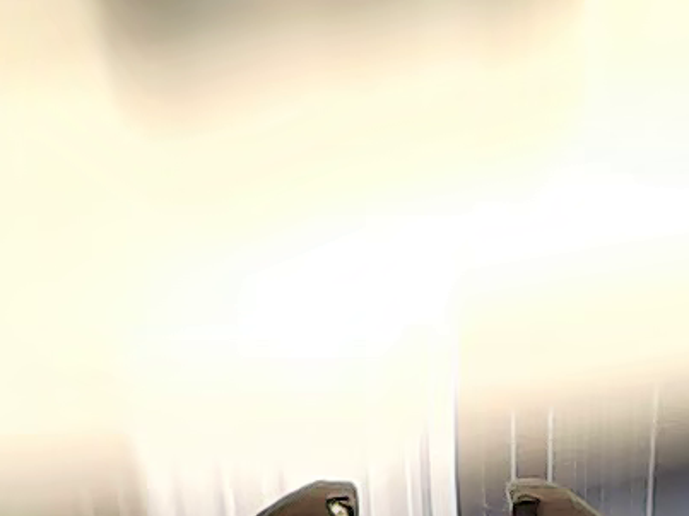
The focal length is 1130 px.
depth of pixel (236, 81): 0.236 meters
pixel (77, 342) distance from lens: 0.239 meters
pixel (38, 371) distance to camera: 0.240 meters
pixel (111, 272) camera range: 0.238 meters
